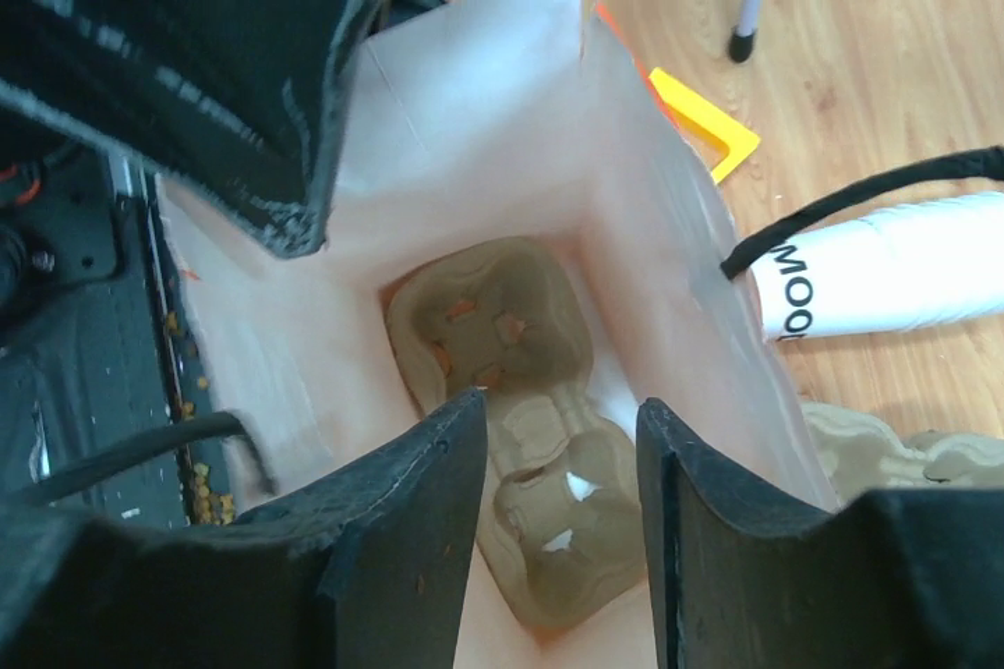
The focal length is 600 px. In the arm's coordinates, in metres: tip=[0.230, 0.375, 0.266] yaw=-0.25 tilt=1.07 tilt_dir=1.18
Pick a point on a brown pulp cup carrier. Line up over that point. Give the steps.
Brown pulp cup carrier: at (536, 420)
Spot straight below the gripper: (485, 426)
Gap right in the image ≈ 0.023 m
Gap up in the image ≈ 0.002 m
Image right, in the arm's axes = (cos(yaw), sin(yaw)) = (cos(-0.25), sin(-0.25)) = (0.969, -0.247)
Image up, in the arm's axes = (-sin(yaw), cos(yaw)) = (0.247, 0.969)
Move = gap right · image right + gap up · image up = 0.023 · (0.969, -0.247) + 0.002 · (0.247, 0.969) = (0.023, -0.004) m
Target = tip + move = (0.230, 0.375) + (0.023, -0.004) = (0.253, 0.371) m
Length of the move = √(0.023² + (-0.004)²) = 0.023 m
Lined up before the move (within 0.02 m)? 0.023 ≥ 0.02, so no
